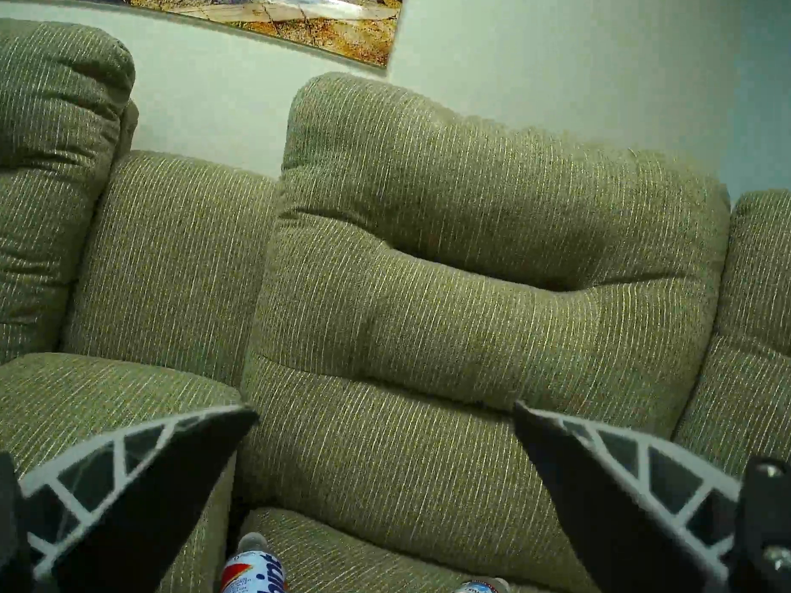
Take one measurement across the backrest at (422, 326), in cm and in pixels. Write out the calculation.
Physical span ~ 62.6 cm
Edges: (262, 285), (688, 394)
Span in pixels = sqrt((688 - 262)**2 + (394 - 285)**2) = 440 px
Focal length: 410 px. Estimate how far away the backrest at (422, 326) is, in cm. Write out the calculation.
Depth = focal length * physical span / span in pixels = 410 * 62.6 / 440 = 58.3 cm
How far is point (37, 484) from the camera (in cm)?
5.5
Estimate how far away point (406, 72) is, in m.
0.98
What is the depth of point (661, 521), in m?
0.06
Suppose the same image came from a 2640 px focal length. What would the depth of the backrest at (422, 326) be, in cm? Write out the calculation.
Depth = focal length * physical span / span in pixels = 2640 * 62.6 / 440 = 375.6 cm
